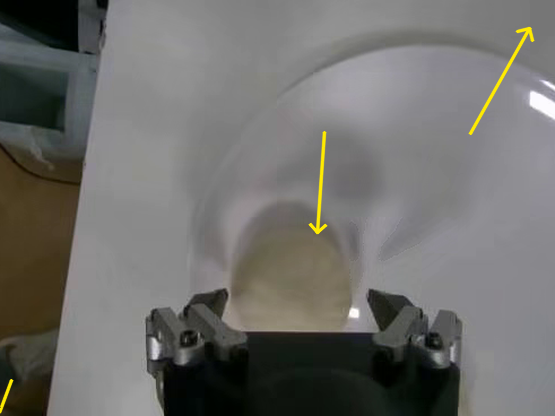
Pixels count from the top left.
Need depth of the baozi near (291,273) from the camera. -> 265 mm.
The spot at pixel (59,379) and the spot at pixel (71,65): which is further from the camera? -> The spot at pixel (71,65).
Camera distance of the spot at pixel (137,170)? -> 266 mm.
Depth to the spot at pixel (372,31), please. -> 261 mm.
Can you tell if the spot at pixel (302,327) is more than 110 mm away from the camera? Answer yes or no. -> Yes.
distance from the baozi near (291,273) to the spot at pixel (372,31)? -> 181 mm.
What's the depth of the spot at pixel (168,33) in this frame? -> 265 mm.
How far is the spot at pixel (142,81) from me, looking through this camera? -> 266 mm.
